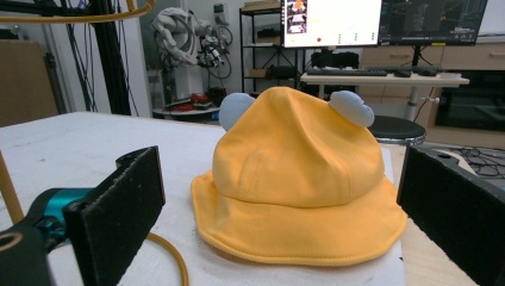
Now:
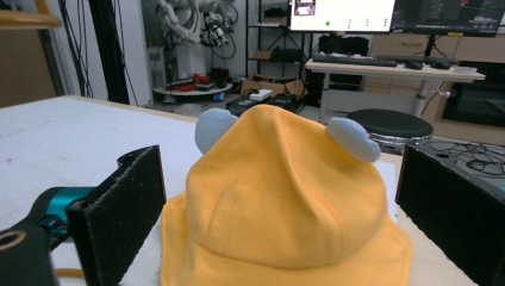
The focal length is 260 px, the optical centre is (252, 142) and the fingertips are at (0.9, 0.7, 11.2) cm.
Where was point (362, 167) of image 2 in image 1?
[360, 133]
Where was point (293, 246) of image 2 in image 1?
[310, 188]
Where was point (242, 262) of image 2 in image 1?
[269, 205]
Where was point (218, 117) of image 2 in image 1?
[239, 99]
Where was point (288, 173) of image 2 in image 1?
[301, 135]
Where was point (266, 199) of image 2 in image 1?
[284, 157]
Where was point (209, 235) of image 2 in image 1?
[239, 188]
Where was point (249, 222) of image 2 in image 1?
[272, 174]
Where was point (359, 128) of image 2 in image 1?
[355, 96]
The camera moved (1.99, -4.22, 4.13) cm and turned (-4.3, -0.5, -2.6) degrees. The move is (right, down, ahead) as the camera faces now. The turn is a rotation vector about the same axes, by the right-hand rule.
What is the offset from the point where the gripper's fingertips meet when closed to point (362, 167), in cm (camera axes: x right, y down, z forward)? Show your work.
In image 1: (360, 133)
Lens distortion: small
With the camera's turn undone = (360, 133) rotated by (4.3, 0.5, 2.6) degrees = (364, 118)
Shift in y = 118 - 167 = -49 px
Pixels from centre = 118 - 142 = -24 px
Depth = (focal length * move down - pixels from centre * move ahead) / shift = (260 * (-4.22) - (-24) * 4.13) / (-49) = (-1097.2 - (-99.12)) / (-49) = -998.08 / (-49) = 20.4 cm
Right of the camera = (x - centre x) * depth / focal length = (362 - 252) * 20.4 / 260 = 8.6 cm
Down from the camera = (y - centre y) * depth / focal length = (167 - 142) * 20.4 / 260 = 2.0 cm
From the fingertips = (right, down, depth) - fingertips = (8.6, 2.0, 20.4) - (0.9, 0.7, 11.2) = (7.7, 1.3, 9.2) cm
Between the fingers? no
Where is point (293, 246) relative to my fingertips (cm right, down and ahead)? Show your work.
In image 1: (310, 188)
Lens distortion: small
With the camera's turn undone = (310, 188) rotated by (4.3, 0.5, 2.6) degrees = (310, 171)
Shift in y = 171 - 246 = -75 px
Pixels from centre = 171 - 142 = 29 px
Depth = (focal length * move down - pixels from centre * move ahead) / shift = (260 * (-4.22) - 29 * 4.13) / (-75) = (-1097.2 - 119.77) / (-75) = -1216.97 / (-75) = 16.2 cm
Right of the camera = (x - centre x) * depth / focal length = (293 - 252) * 16.2 / 260 = 2.6 cm
Down from the camera = (y - centre y) * depth / focal length = (246 - 142) * 16.2 / 260 = 6.5 cm
From the fingertips = (right, down, depth) - fingertips = (2.6, 6.5, 16.2) - (0.9, 0.7, 11.2) = (1.7, 5.8, 5.0) cm
Between the fingers? no
